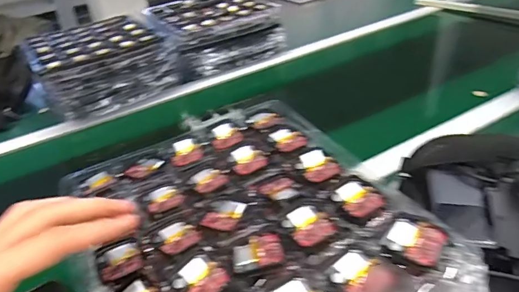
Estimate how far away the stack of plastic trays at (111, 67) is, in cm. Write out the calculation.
Edges: (39, 81), (173, 49)
Physical size: about 31.7 cm
Size in pixels = sqrt((173 - 39)^2 + (81 - 49)^2) = 138 px
Focal length: about 400 px
Depth = focal length * physical size / size in pixels = 400 * 31.7 / 138 = 91.9 cm
